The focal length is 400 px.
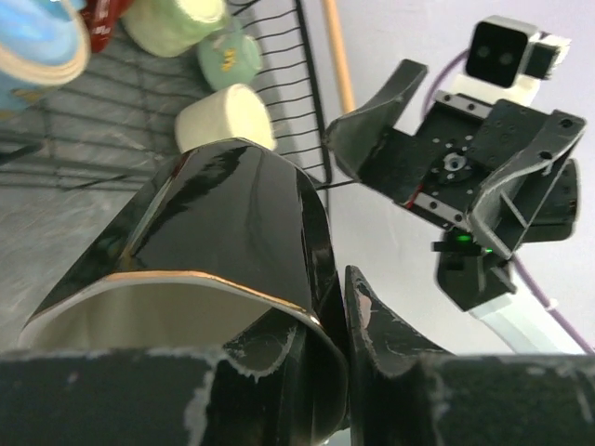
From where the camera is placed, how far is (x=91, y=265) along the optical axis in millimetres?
98

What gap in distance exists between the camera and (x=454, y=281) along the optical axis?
37.0 centimetres

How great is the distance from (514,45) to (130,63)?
1.399 feet

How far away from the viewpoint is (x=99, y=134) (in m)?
0.454

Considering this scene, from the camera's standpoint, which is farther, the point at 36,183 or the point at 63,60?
the point at 36,183

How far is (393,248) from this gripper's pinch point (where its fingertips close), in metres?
0.707

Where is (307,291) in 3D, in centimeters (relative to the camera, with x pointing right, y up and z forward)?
(0.3, -1.6, 9.5)

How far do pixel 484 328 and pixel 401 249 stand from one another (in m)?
0.234

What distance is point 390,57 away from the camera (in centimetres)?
71.5

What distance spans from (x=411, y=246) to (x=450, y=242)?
1.491ft

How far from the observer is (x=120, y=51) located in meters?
0.494

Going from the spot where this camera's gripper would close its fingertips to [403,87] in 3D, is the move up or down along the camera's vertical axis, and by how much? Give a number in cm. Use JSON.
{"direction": "up", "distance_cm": 11.8}

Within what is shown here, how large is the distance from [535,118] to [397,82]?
10.0 centimetres

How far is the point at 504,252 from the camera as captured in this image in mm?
234

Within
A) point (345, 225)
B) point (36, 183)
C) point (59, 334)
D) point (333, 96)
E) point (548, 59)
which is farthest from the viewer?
point (345, 225)

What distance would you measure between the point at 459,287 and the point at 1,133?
17.15 inches

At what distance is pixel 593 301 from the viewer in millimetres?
677

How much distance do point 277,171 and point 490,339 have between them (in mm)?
807

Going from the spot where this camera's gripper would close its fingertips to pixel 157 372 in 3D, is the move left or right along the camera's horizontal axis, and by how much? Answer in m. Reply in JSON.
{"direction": "left", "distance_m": 0.024}

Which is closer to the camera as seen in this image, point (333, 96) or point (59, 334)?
point (59, 334)

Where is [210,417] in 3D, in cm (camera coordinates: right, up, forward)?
(-0.7, -1.5, 3.2)

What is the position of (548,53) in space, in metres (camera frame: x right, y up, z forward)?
(0.176, 0.119, 0.264)

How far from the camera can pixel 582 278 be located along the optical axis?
67.4 cm

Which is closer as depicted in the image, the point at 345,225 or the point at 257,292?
the point at 257,292

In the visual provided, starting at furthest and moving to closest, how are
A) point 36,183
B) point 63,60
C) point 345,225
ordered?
point 345,225, point 36,183, point 63,60

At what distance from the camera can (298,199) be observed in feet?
0.413

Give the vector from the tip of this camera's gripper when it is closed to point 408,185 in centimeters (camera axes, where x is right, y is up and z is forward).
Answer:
(6.8, 4.6, 13.5)
